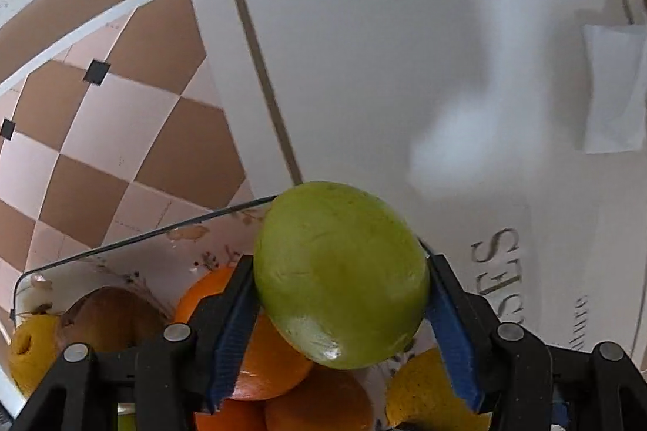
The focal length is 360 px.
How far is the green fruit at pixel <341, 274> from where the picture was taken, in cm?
That's 8.7 centimeters.
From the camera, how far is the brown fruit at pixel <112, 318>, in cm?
Roughly 12.6 centimeters.
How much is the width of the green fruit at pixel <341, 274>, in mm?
Looks like 51 millimeters.
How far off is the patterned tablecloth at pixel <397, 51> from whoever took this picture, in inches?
Its depth is about 6.2 inches.
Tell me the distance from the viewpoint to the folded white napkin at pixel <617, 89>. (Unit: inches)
I'd estimate 5.9 inches.
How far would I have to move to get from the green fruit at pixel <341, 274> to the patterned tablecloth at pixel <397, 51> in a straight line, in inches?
I get 4.3 inches.
